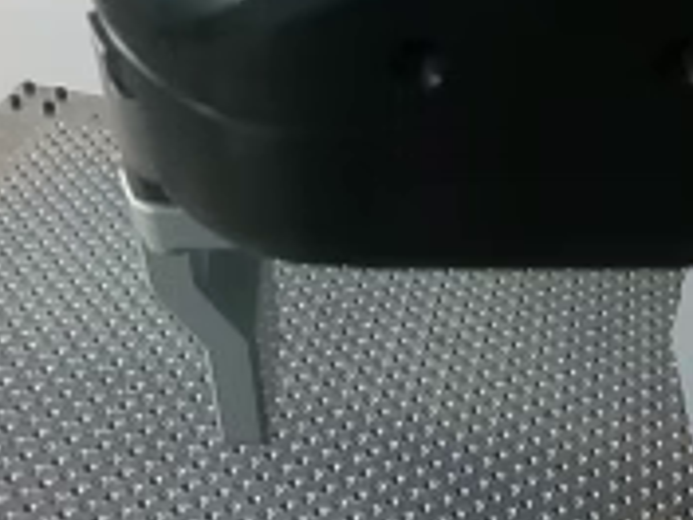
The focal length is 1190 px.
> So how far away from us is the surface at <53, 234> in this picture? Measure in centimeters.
Around 91.9 cm
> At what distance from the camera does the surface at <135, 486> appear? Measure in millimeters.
Around 700 mm
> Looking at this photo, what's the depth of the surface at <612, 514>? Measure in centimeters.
Around 70.9 cm
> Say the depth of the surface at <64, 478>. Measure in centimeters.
Around 70.2 cm
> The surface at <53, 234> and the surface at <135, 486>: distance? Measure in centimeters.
Around 28.4 cm
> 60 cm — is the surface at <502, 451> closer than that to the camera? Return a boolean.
False
